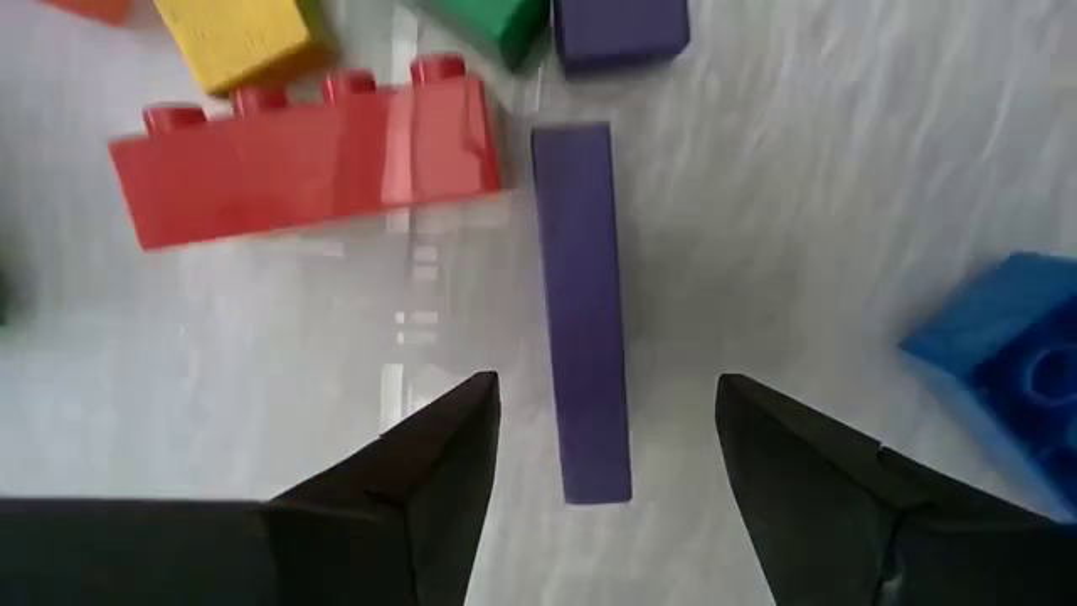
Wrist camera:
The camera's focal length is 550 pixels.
Width of the long red studded block at column 379, row 150 please.
A) 0.7 in
B) 1.5 in
A
Next: overall length of the long red studded block at column 379, row 150.
A) 5.2 in
B) 11.0 in
C) 1.1 in
D) 2.4 in
D
camera to the yellow block at column 253, row 41 distance pls
A) 18.5 in
B) 6.6 in
C) 11.1 in
D) 4.0 in
D
distance camera the long red studded block at column 379, row 150
A) 3.6 in
B) 1.7 in
C) 0.8 in
A
